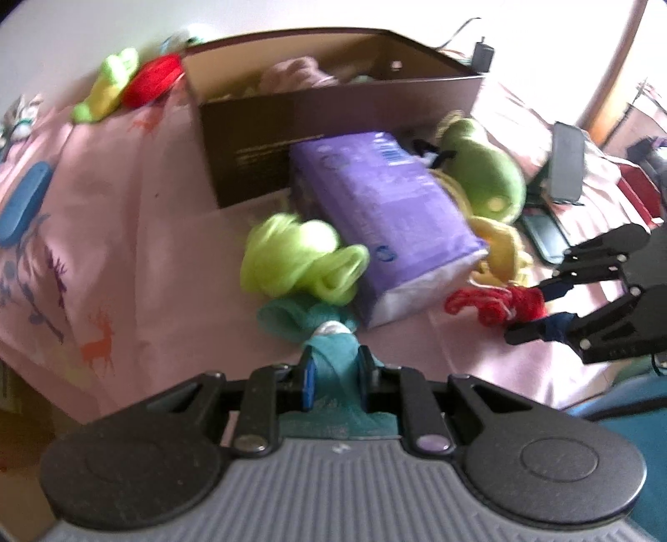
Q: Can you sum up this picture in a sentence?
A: Black robot grippers are working over a pink sheet scattered with colourful soft items, a purple pack, an open brown box and some phones.
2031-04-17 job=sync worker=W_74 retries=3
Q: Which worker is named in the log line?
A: W_74
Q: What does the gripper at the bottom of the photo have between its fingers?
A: It has a piece of teal fabric between its fingers.
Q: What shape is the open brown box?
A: It is rectangular.
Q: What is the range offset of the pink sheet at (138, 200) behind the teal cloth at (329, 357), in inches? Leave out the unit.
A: 7
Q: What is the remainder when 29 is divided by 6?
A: 5
